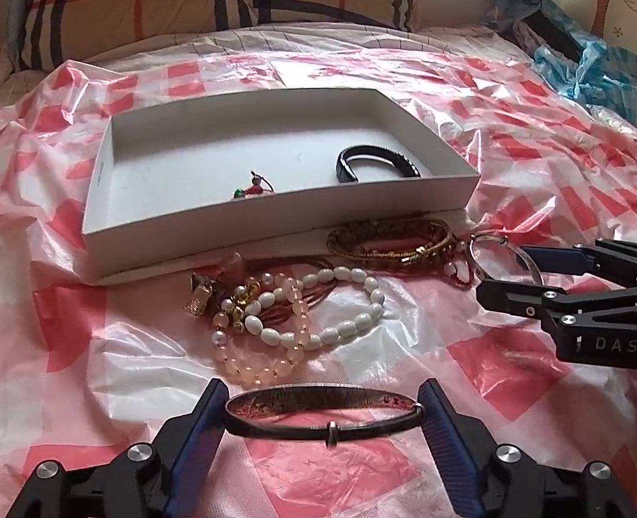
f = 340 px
The actual distance between the surface at [97, 351] and the surface at [509, 416] is close to 199 mm.
Between the surface at [509, 416] and the surface at [582, 179], the object deeper in the scene is the surface at [582, 179].
From the camera's viewpoint, the farther of the surface at [305, 445] and the surface at [204, 81] is the surface at [204, 81].
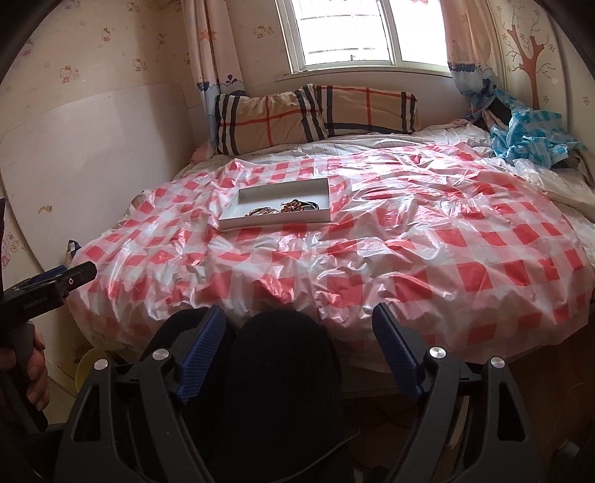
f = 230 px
The actual distance between the surface at [228, 134] and the surface at [336, 62] is close to 892 mm.
Between the surface at [228, 134] and the surface at [366, 329], the object deeper in the scene is the surface at [228, 134].
From the camera's viewpoint, the farther of the surface at [235, 90] and the surface at [130, 127] is the surface at [235, 90].
